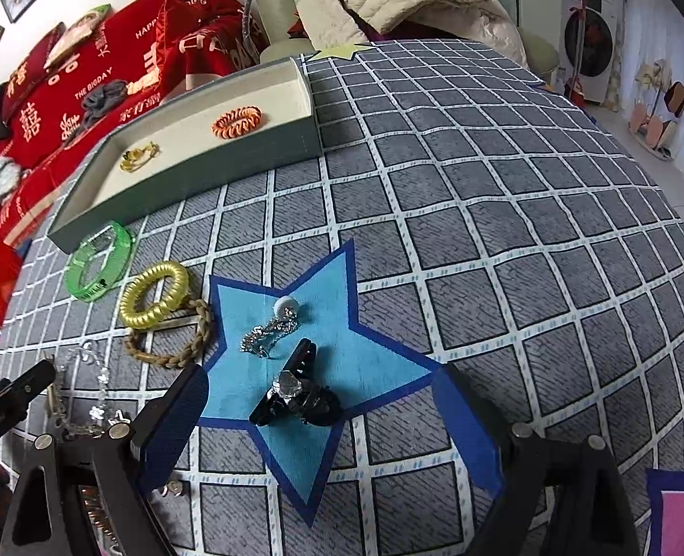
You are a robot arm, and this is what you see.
line length the surface at x=139, y=352 to the tray near x=188, y=171 (centimeters): 13.8
line length the surface at x=325, y=115 to the surface at x=101, y=408 (centimeters): 30.0
line length the surface at x=255, y=129 to the surface at x=320, y=455 (centimeters): 27.7
line length the surface at x=512, y=432 to the surface at x=525, y=131 (centimeters): 25.6
distance from camera to the surface at x=101, y=408 (centimeters): 13.0
distance from camera to the tray near x=188, y=171 (centimeters): 20.1
the surface at x=255, y=129 vs the surface at x=512, y=432 closest: surface at x=512, y=432
